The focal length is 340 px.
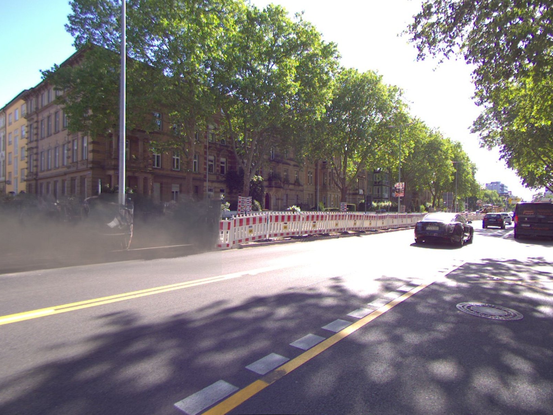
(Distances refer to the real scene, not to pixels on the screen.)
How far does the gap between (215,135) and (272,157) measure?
14.5 m

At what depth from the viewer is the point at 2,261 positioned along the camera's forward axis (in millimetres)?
8273

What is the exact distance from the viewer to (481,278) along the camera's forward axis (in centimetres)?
741

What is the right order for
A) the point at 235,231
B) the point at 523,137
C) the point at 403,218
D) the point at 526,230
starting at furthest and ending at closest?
the point at 523,137
the point at 403,218
the point at 526,230
the point at 235,231

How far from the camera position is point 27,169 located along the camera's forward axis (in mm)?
41680

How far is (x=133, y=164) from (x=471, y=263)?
2901 cm

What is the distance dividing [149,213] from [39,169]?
68.1 feet

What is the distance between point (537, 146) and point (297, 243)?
132 feet

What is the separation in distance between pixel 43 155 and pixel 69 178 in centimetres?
931

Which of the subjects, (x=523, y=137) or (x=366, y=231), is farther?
(x=523, y=137)

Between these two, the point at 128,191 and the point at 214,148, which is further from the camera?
the point at 214,148

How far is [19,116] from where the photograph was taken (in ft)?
148

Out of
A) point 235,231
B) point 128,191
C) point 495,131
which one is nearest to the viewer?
point 235,231

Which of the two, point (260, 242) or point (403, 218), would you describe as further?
point (403, 218)

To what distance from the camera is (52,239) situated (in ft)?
52.6

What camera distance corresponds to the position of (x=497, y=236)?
66.5ft

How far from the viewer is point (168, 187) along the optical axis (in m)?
37.2

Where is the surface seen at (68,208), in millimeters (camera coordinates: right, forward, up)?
(-17565, 28531, -65)

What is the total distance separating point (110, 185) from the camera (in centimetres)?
2912

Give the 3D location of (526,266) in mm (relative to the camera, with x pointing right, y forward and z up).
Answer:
(6671, 9150, -1516)

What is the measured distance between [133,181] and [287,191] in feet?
90.8

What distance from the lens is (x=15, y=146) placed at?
47.3 meters

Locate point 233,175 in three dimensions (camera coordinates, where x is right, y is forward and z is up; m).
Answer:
(-5.62, 43.99, 3.92)
